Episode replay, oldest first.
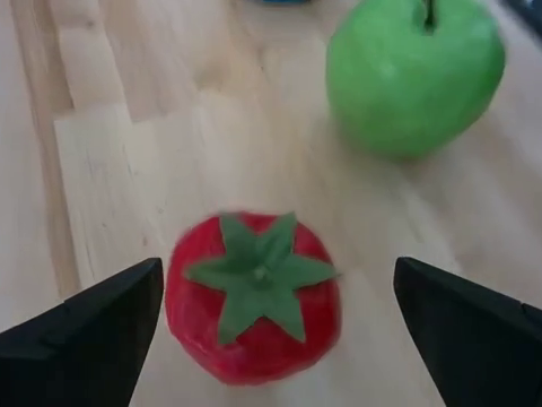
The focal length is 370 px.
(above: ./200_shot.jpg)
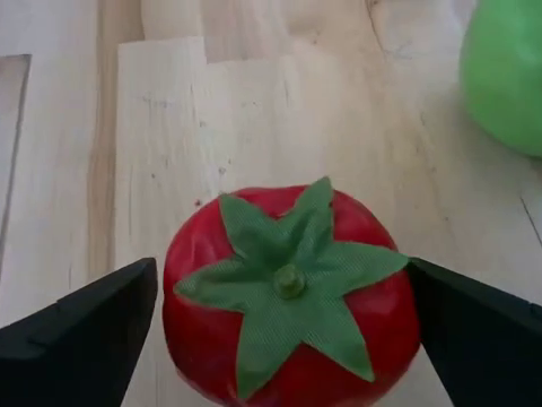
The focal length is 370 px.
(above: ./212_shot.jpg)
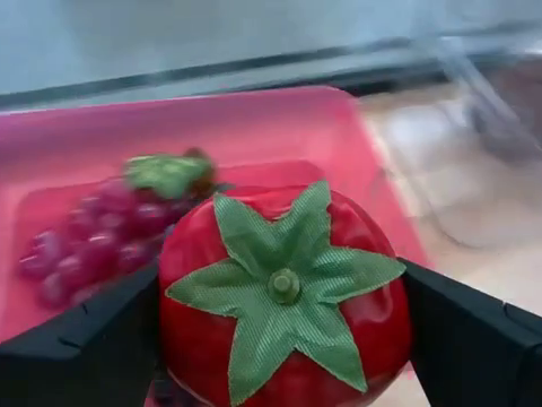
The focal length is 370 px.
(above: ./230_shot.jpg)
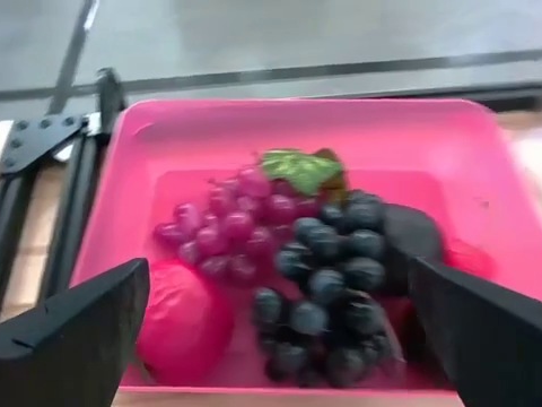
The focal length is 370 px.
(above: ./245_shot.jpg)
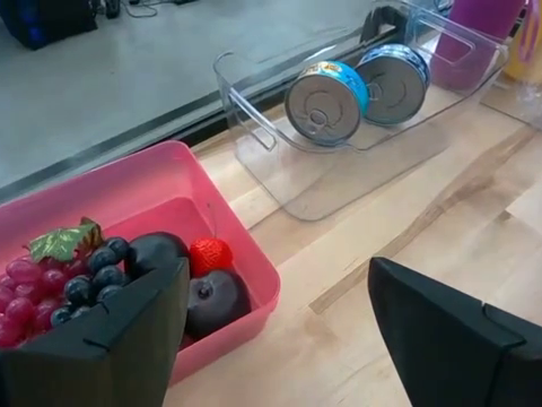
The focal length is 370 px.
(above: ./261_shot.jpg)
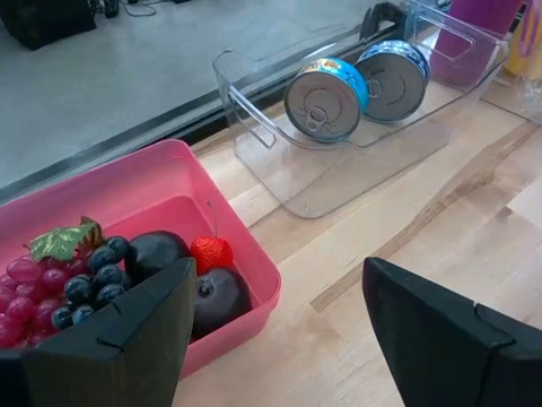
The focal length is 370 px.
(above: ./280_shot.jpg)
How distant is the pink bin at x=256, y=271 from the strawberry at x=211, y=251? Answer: 1.6 inches
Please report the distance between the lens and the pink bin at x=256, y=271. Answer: 11.1 inches
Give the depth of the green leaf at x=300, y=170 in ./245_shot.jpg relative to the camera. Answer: 9.5 inches
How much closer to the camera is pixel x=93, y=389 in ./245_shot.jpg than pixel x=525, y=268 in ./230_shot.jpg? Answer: 8.0 inches
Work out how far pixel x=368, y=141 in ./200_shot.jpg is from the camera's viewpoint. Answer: 7.4 inches
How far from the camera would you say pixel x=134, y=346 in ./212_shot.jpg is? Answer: 3.5 inches
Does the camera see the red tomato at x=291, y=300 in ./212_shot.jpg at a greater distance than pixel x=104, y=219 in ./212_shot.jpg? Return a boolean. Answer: false
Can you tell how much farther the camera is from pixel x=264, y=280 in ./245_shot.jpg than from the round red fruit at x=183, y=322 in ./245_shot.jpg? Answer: 2.1 inches
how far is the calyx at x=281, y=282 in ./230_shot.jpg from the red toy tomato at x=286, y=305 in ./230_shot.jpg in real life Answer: 0.2 inches
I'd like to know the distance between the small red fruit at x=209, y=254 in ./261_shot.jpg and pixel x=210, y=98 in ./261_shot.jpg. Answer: 68.9 inches
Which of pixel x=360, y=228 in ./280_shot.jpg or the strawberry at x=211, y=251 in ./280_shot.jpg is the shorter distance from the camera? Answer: the strawberry at x=211, y=251 in ./280_shot.jpg
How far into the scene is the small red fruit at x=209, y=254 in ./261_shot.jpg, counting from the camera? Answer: 11.4 inches
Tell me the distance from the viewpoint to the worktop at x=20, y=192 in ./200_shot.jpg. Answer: 7.3 inches
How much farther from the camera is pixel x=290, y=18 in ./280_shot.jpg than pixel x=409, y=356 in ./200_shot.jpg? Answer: 90.9 inches
